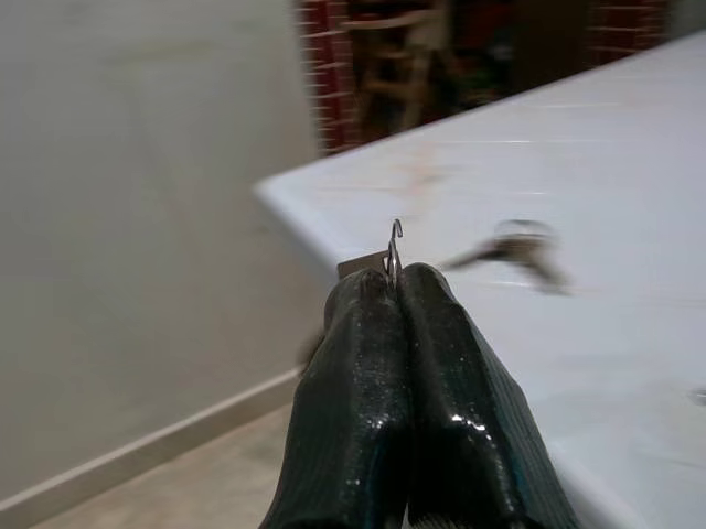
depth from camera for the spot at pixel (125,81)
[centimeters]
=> 77.0 cm
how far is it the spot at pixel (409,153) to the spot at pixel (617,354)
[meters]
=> 0.296 m
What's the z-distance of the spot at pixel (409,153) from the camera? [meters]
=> 0.456 m
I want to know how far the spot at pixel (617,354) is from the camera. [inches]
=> 8.3 in
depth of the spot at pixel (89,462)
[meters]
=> 0.918 m
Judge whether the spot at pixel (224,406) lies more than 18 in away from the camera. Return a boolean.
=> True
